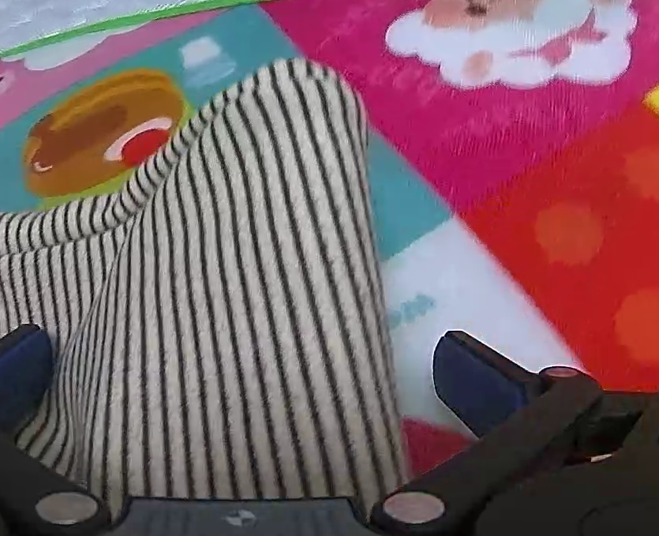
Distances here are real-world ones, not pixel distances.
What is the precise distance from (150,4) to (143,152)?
0.546ft

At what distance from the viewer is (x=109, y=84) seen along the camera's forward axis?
0.29 metres

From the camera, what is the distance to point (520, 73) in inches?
8.74

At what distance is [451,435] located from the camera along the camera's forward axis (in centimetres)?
15.0

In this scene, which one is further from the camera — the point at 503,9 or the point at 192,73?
the point at 192,73

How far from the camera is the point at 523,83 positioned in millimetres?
218

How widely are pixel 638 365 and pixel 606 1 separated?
17.9cm

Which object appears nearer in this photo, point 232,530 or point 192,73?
point 232,530

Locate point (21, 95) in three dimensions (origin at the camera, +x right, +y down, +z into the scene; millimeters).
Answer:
(-181, -100, 303)

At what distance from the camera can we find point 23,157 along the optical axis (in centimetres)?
26.8

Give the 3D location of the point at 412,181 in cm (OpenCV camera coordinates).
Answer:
(2.9, -2.9, 20.4)

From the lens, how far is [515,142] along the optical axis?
0.663 feet

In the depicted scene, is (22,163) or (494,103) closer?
(494,103)

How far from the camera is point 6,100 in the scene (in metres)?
0.30

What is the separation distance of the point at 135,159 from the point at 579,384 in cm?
21.5

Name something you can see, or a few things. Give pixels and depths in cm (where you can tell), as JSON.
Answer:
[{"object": "bright play mat", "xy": [589, 153], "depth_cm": 19.2}, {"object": "striped garment", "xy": [234, 264]}]

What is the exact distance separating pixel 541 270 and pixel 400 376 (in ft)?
0.17

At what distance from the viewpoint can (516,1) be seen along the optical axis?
9.89 inches
